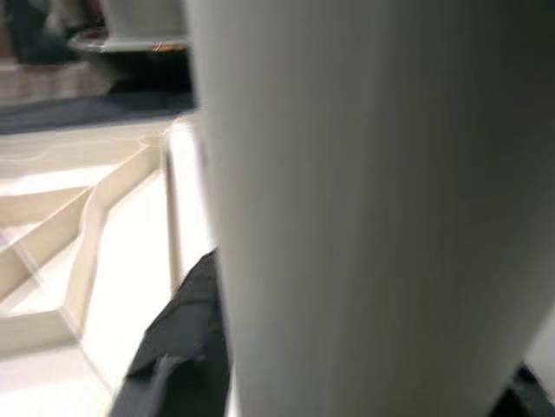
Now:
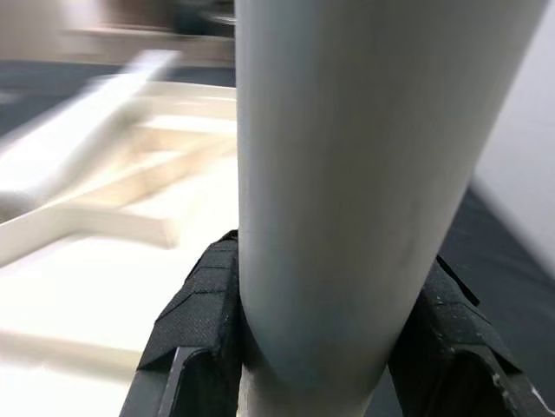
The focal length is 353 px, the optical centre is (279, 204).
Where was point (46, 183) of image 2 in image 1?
out of view
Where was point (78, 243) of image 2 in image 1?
out of view
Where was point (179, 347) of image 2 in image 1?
on the gripper
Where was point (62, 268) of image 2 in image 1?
out of view
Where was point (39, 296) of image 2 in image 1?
out of view
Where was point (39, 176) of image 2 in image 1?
out of view
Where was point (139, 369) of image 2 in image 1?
on the gripper
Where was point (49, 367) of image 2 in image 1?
out of view
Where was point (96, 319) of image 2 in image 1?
out of view
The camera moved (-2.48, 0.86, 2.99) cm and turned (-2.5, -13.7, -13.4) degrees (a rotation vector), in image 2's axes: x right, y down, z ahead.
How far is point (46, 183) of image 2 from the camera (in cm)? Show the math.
Same point in image 1: out of view, so can't triangulate
Estimated depth ≈ 30.2 cm
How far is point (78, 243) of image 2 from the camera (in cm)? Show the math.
Same point in image 1: out of view, so can't triangulate
Estimated depth ≈ 26.7 cm
